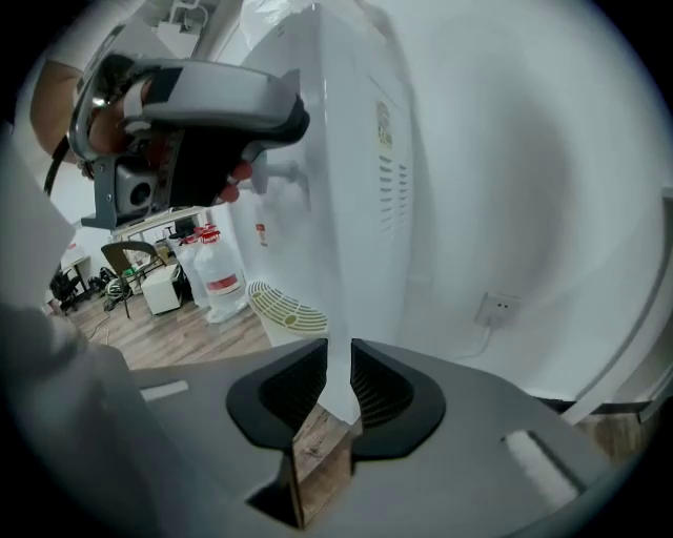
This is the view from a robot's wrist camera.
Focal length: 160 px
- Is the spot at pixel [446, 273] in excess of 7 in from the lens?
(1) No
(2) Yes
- 2
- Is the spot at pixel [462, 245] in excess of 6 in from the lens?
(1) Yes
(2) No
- 1
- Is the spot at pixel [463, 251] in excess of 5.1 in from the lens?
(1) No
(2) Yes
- 2
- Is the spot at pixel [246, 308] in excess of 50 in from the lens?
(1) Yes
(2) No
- 2
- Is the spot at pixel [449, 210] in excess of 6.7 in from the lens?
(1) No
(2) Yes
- 2
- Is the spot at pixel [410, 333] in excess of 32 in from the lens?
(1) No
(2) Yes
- 1
